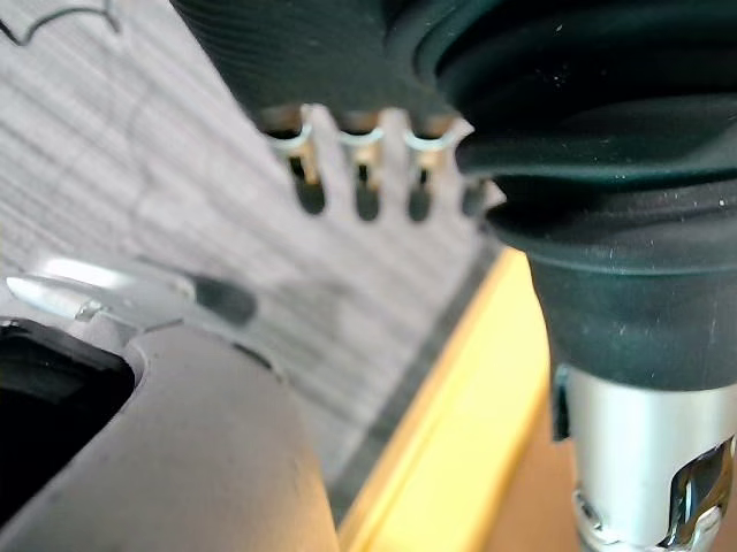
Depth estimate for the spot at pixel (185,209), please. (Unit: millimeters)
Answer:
It's roughly 533 mm from the lens.
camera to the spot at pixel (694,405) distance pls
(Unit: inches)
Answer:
2.7 in, roughly.
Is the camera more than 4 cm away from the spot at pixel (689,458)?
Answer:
yes
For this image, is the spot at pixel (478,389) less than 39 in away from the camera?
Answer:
yes
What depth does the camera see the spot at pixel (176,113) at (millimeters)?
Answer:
That's 534 mm.
